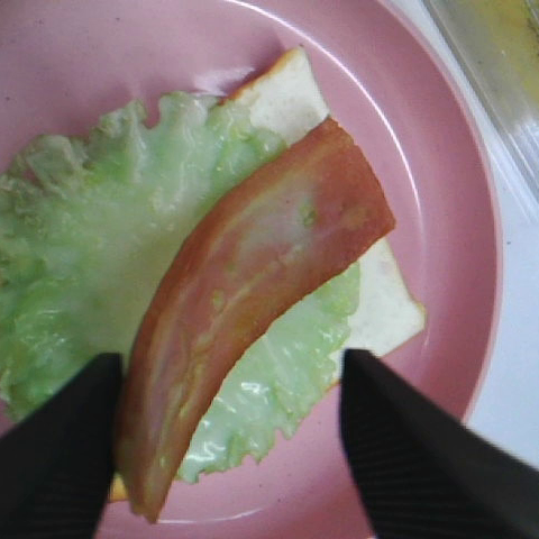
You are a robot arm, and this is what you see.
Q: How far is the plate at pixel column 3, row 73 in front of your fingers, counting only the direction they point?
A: Roughly 0.073 m.
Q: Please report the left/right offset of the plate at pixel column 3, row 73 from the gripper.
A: Estimate: 0.066 m to the left.
